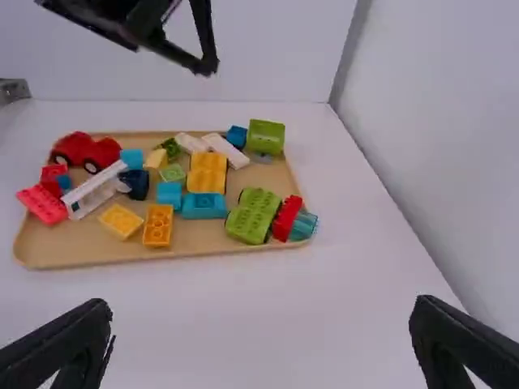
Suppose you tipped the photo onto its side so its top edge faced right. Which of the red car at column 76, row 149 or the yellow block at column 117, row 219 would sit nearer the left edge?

the yellow block

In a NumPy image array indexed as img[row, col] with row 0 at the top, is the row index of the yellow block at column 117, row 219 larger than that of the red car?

yes

